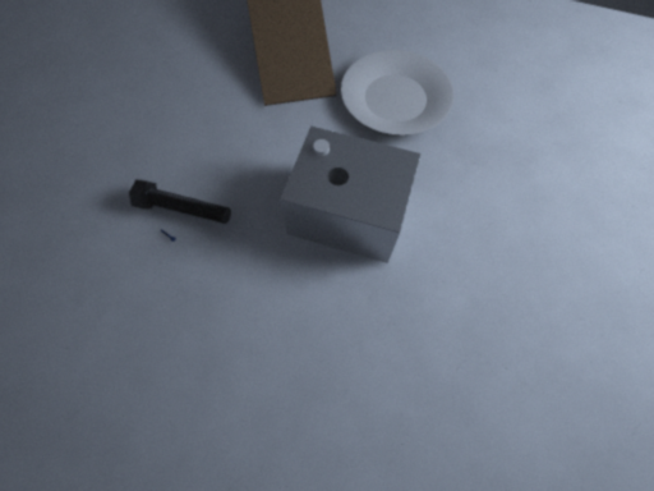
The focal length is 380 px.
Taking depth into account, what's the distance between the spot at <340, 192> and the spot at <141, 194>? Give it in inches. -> ~8.9 inches.
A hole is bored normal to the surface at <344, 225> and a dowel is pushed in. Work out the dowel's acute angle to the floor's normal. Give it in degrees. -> ~90°.
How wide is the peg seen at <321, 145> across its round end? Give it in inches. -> ~0.6 inches.
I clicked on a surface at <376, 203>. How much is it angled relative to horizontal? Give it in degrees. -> ~0°.
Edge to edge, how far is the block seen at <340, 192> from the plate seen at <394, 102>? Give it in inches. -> ~2.6 inches.
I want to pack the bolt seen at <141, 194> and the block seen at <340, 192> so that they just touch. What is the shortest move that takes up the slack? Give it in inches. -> ~2.7 inches.
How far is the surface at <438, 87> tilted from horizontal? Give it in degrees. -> ~23°.
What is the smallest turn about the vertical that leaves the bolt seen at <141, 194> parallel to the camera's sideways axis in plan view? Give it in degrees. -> ~16°.
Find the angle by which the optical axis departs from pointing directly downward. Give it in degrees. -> ~24°.
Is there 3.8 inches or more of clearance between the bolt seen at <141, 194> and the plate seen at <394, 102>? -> Yes.
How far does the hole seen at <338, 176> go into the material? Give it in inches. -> ~0.8 inches.
